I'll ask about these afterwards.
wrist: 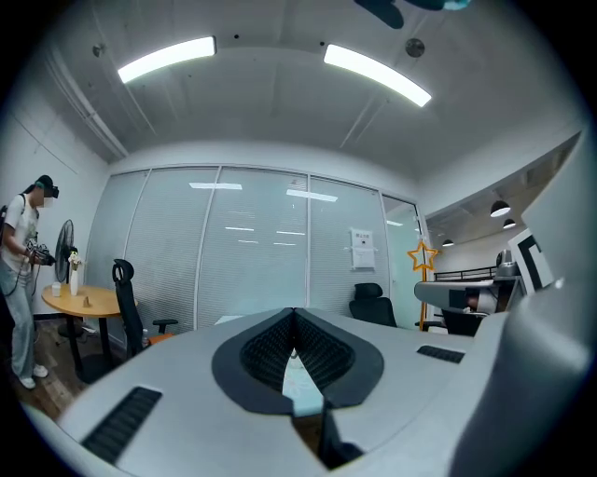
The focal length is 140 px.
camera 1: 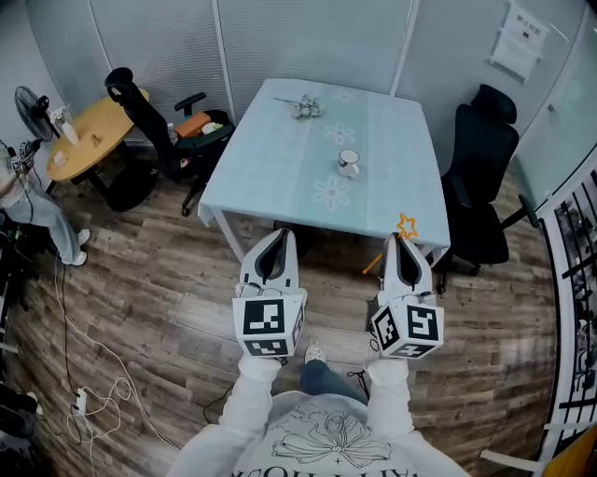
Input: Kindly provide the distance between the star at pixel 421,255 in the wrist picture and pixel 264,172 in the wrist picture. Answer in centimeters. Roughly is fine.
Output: 276cm
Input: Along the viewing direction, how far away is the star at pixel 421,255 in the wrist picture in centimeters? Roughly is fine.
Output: 194cm
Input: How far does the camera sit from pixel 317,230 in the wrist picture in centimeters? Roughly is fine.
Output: 157cm
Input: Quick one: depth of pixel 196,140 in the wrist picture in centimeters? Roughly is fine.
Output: 152cm
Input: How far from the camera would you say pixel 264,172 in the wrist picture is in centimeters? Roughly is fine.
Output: 161cm
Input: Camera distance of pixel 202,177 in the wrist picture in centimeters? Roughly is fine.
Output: 144cm
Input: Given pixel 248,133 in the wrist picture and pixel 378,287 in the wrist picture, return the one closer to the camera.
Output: pixel 378,287 in the wrist picture
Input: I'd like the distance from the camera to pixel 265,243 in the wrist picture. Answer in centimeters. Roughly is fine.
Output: 141cm
